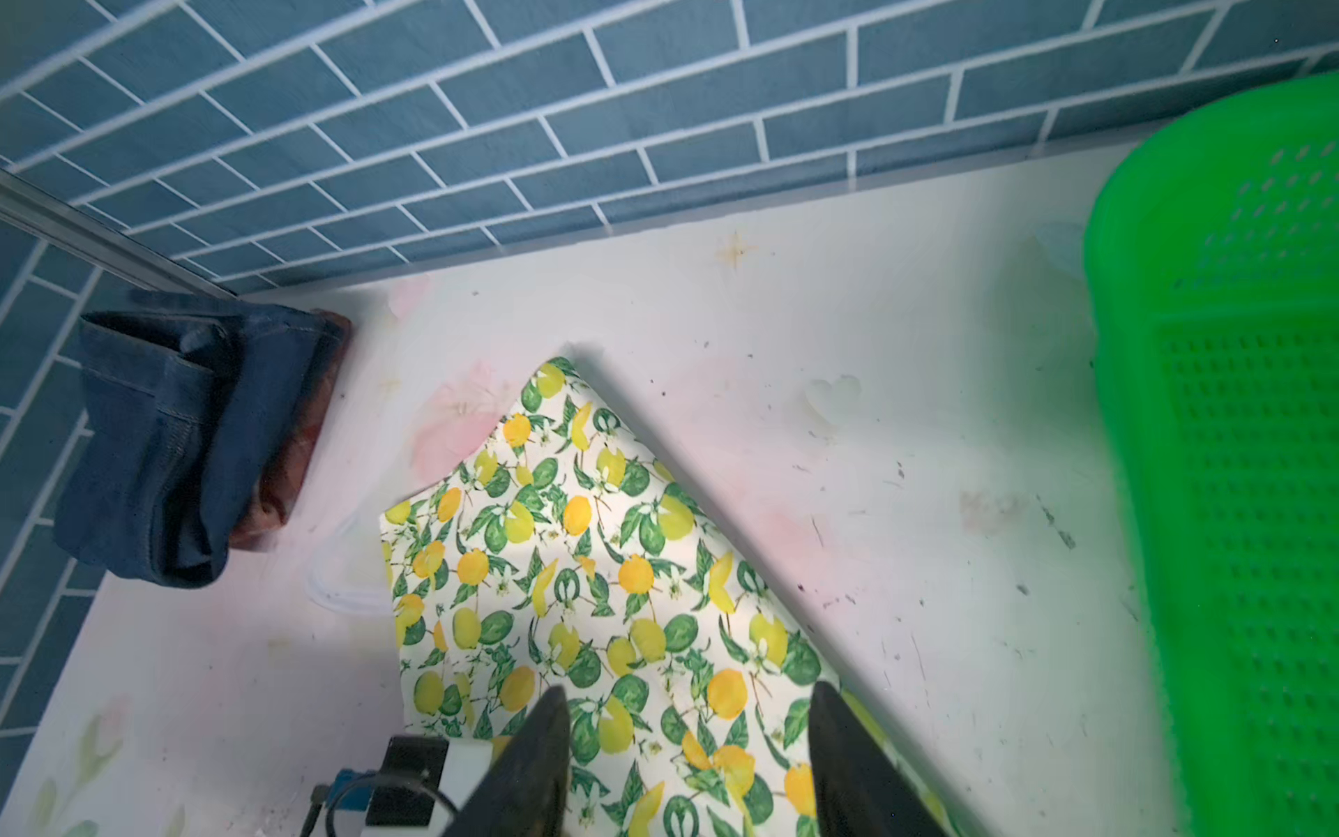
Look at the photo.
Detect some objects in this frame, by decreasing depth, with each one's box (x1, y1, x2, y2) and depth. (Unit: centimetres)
1. folded blue denim jeans: [54, 292, 343, 587]; 37.9 cm
2. lemon print cloth: [381, 358, 838, 837]; 31.3 cm

